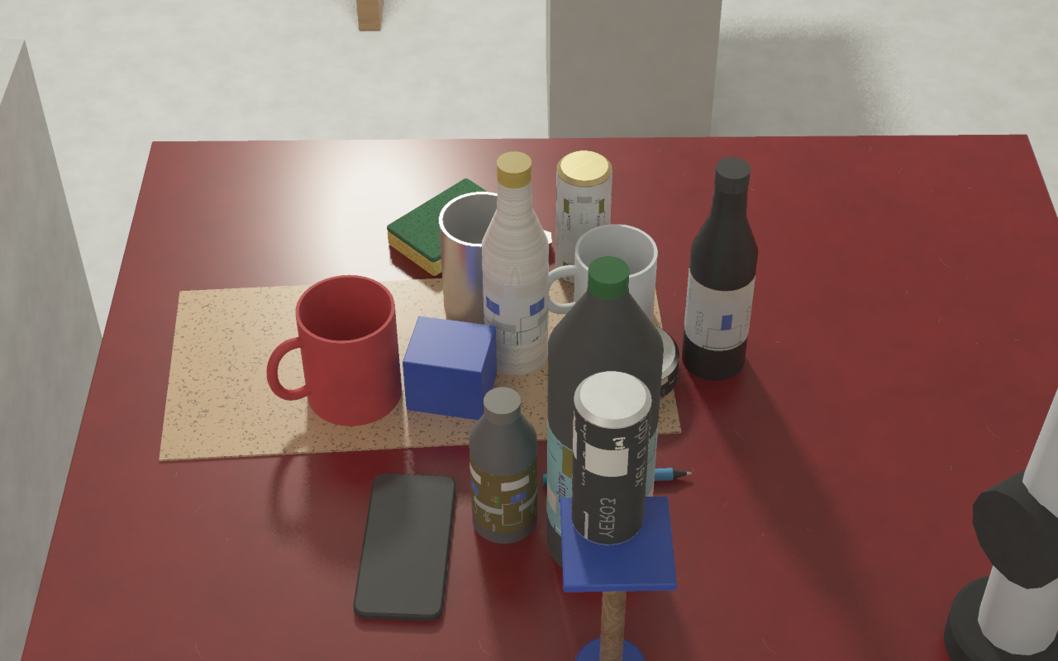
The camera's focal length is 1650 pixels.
What's the depth to the can near <580, 202>? In feet, please.
5.1

Please compute the straight-line distance between the can near <580, 202> and the phone near <406, 548>. In feet, please.
1.2

I'd like the distance from the camera to the bottle near <517, 271>. In feet, please.
4.8

depth of the spot at pixel <887, 620>
In feet, please.
4.4

What's the range from the camera to the spot at pixel <671, 238>? In feet, please.
5.6

camera to the spot at pixel <949, 650> distance pls
In feet, please.
4.3

